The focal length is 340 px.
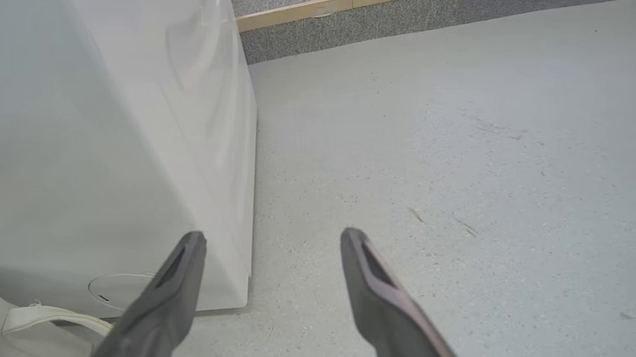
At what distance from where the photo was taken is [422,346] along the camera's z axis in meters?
0.070

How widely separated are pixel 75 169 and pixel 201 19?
0.240 metres

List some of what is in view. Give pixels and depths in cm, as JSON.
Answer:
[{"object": "washing machine", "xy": [106, 116], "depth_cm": 18.5}]

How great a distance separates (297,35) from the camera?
32.27 inches

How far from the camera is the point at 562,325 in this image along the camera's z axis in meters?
0.400

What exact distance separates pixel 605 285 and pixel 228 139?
48.0 centimetres

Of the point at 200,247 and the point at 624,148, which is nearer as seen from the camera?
the point at 200,247

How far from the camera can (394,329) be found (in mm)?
76

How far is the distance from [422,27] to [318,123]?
1.305 feet

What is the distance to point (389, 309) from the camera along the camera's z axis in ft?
0.260

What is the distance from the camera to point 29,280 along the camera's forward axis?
0.314 metres

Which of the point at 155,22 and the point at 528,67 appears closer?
the point at 155,22

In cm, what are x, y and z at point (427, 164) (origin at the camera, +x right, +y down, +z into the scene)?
(17.4, -2.2, 58.5)

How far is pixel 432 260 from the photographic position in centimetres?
46.6

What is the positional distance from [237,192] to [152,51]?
23.1cm

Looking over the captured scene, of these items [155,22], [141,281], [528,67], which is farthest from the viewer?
[528,67]

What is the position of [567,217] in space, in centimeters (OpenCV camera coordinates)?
(33.1, 5.3, 49.6)

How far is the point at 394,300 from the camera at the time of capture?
0.266 feet
